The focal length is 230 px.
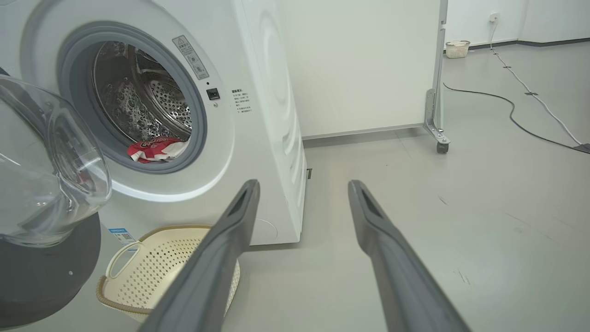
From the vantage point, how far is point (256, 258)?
2.120ft

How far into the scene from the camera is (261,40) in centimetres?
47.7

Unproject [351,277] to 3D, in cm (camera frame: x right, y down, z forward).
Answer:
(13.6, 22.6, 53.7)

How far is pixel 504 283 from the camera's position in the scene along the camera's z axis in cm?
45.0

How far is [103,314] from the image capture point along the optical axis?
0.583m

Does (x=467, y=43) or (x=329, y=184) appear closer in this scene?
(x=329, y=184)

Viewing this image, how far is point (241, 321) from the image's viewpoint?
49.8 centimetres

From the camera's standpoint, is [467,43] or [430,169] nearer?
[430,169]

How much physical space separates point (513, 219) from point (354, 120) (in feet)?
2.152

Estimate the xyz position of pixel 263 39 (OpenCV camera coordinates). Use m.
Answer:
(-0.068, -0.314, 0.494)

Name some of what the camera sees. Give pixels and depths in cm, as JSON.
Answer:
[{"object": "small basket", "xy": [457, 48], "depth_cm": 225.2}]

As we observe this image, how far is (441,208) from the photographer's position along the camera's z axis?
2.176ft

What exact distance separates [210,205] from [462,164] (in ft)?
2.853

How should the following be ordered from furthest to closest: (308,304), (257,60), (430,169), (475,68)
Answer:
(475,68), (430,169), (308,304), (257,60)

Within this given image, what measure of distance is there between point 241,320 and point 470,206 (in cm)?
68.7

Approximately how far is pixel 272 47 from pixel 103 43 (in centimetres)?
35.7

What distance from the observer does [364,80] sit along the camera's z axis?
35.50 inches

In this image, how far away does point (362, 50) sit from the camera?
83.4 centimetres
